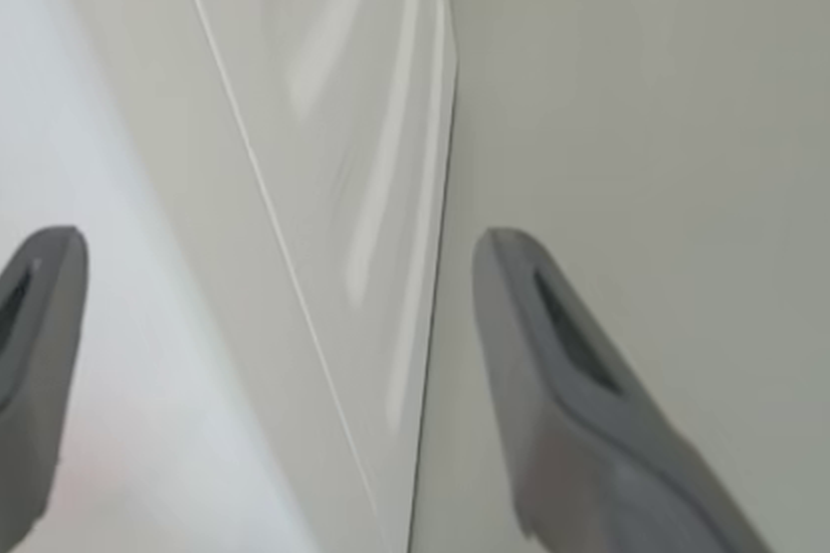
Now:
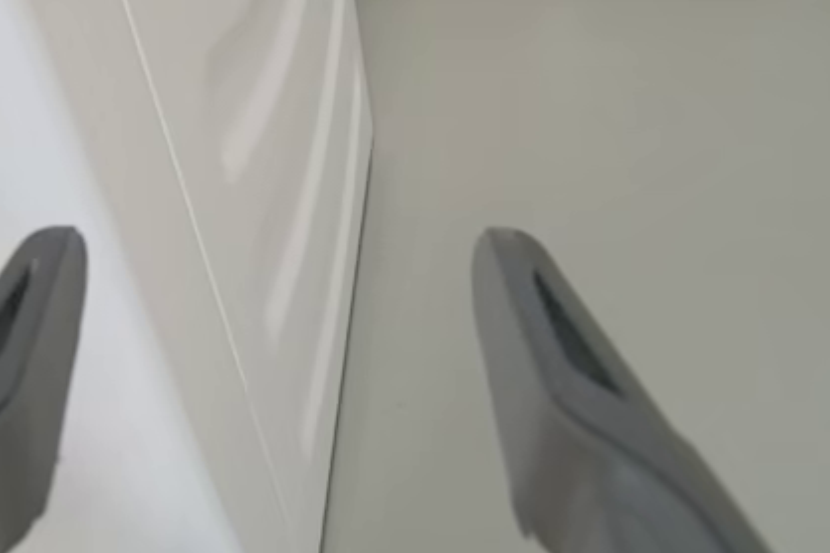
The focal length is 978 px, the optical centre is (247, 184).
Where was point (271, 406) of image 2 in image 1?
[352, 382]
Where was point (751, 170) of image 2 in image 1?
out of view
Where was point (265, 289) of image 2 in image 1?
[343, 246]
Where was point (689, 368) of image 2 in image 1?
out of view
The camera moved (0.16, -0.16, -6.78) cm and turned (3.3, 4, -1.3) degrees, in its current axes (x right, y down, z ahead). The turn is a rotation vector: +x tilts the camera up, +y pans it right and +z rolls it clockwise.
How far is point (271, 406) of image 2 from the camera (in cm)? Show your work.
Same point in image 1: (352, 382)
Lens distortion: small
With the camera's turn undone = (352, 382) rotated by (-3.3, -4, 1.3) degrees = (279, 442)
Parallax in y = 442 − 406 = 36 px
Pixels from centre = 442 − 184 = 258 px
Depth = (focal length × move down − pixels from centre × move ahead) / parallax = (978 × (-0.16) − 258 × (-6.78)) / 36 = (-156.48 − (-1749.24)) / 36 = 1592.76 / 36 = 44.2 cm
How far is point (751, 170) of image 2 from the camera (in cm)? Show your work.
Same point in image 1: out of view, so can't triangulate
Depth ≈ 72.5 cm
